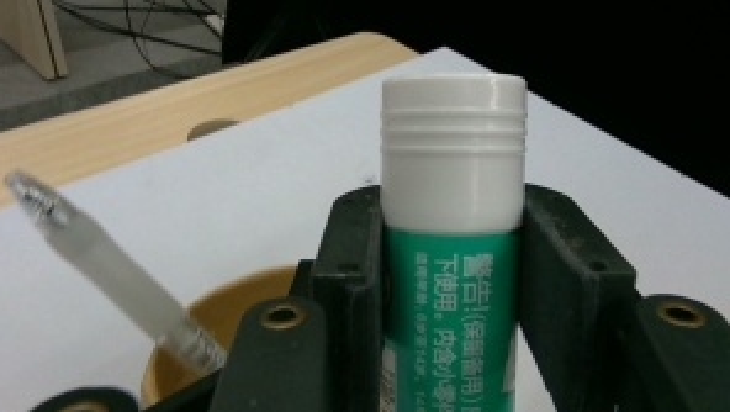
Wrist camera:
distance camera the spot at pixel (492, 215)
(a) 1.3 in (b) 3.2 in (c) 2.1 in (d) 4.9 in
b

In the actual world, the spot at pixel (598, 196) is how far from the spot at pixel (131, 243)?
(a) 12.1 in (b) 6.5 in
a

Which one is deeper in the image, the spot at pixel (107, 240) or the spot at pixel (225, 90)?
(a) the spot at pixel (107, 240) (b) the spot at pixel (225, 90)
b

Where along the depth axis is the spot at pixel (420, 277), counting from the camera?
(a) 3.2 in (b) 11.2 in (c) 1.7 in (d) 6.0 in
a

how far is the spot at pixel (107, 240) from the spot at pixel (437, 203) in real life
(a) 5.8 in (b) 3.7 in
b

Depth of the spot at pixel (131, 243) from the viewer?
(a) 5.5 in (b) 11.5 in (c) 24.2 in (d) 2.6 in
b

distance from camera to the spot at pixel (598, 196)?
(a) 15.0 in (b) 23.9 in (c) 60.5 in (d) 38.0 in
a

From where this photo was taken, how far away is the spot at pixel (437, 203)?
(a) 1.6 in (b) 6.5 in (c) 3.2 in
c

